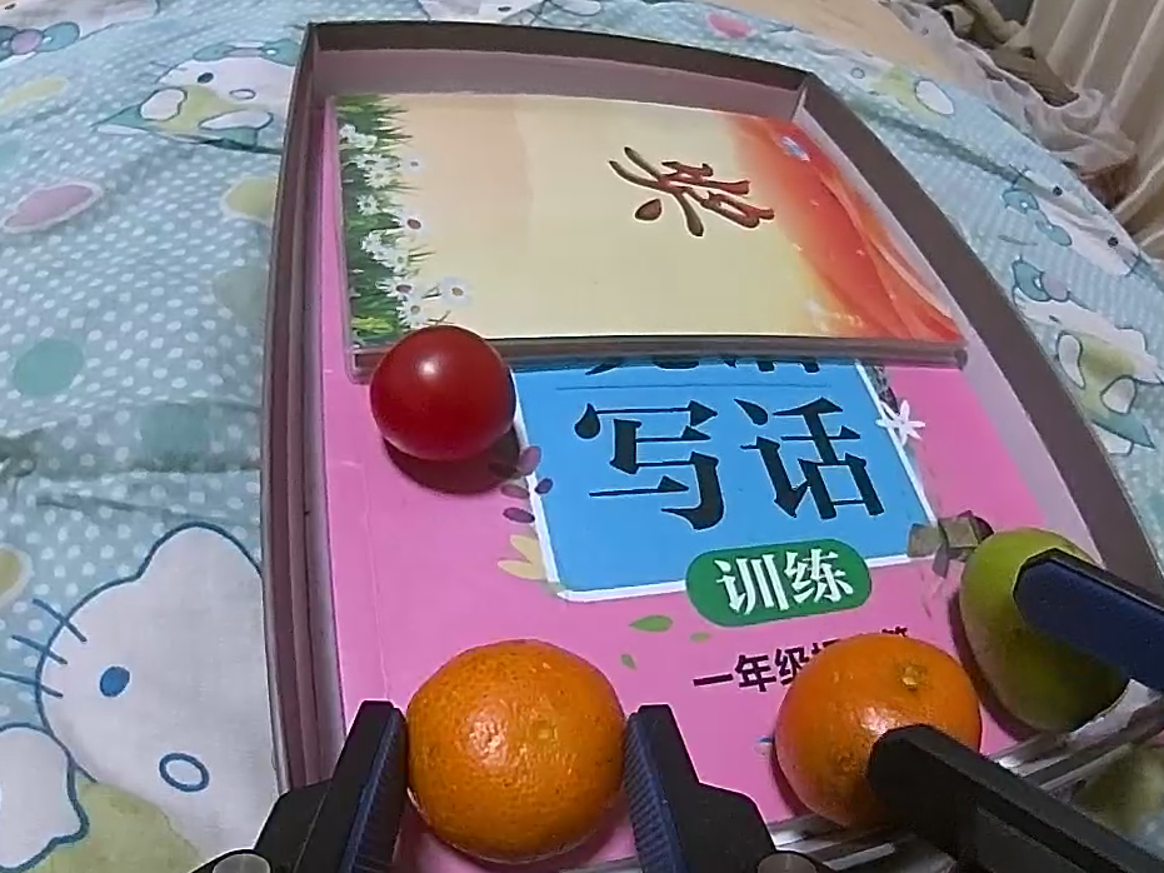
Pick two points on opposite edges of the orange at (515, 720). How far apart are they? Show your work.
Actual size ≈ 3.6 cm
Edges: (515, 640), (515, 861)
Size in pixels = 861 - 640 = 221 px
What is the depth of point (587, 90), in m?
0.275
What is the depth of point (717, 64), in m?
0.284
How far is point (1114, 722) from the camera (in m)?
0.148
